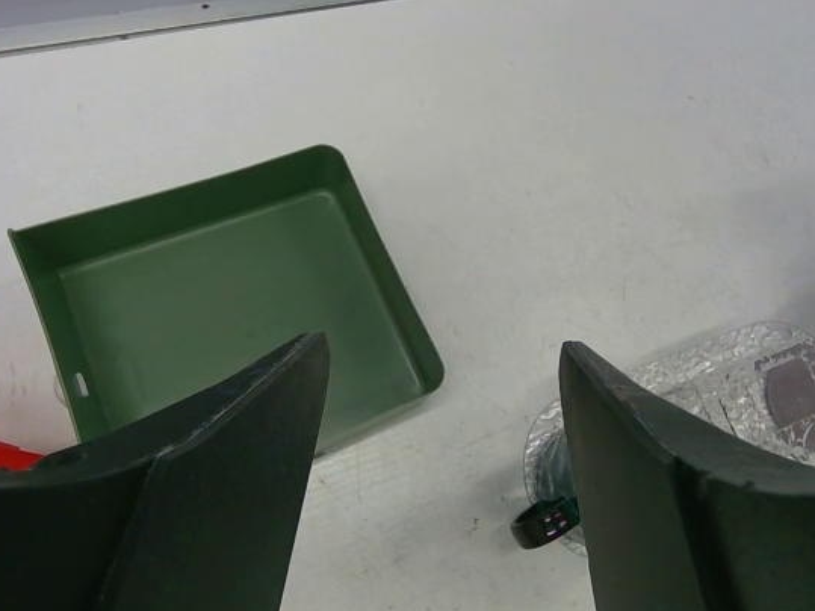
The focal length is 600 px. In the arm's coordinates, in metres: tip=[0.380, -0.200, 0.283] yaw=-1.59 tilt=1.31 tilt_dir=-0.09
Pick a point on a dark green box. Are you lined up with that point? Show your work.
Dark green box: pixel (164, 291)
Where the gripper would land if it went straight down: (362, 470)
Offset right in the image ≈ -0.141 m
Offset up in the image ≈ 0.110 m
Image right, in the arm's axes = (cos(yaw), sin(yaw)) = (cos(-1.59), sin(-1.59)) = (-0.019, -1.000)
Image up, in the arm's axes = (-sin(yaw), cos(yaw)) = (1.000, -0.019)
Move = offset right * image right + offset up * image up = -0.141 * (-0.019, -1.000) + 0.110 * (1.000, -0.019) = (0.113, 0.139) m
New position = tip + move = (0.380, -0.200) + (0.113, 0.139) = (0.493, -0.061) m
Distance to move = sqrt(0.113^2 + 0.139^2) = 0.179 m
Lined up (within 0.02 m)? 0.179 >= 0.02, so no
